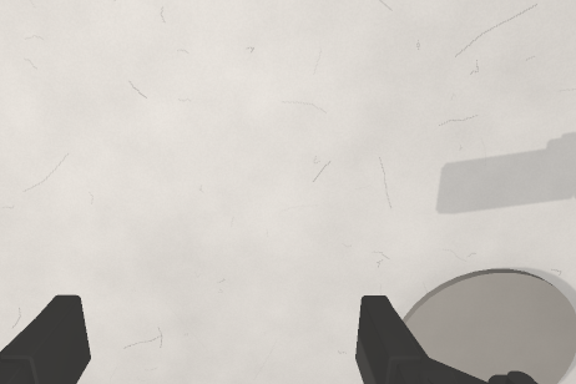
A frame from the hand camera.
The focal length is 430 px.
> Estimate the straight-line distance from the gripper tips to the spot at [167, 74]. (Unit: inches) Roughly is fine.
4 inches
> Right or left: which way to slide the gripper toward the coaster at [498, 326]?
right
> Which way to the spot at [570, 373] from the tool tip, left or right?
right
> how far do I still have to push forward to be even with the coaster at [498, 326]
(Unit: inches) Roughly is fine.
3 inches
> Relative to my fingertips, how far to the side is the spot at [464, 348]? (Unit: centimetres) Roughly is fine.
11 centimetres right
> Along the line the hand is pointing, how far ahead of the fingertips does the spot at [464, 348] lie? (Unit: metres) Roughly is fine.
0.07 metres
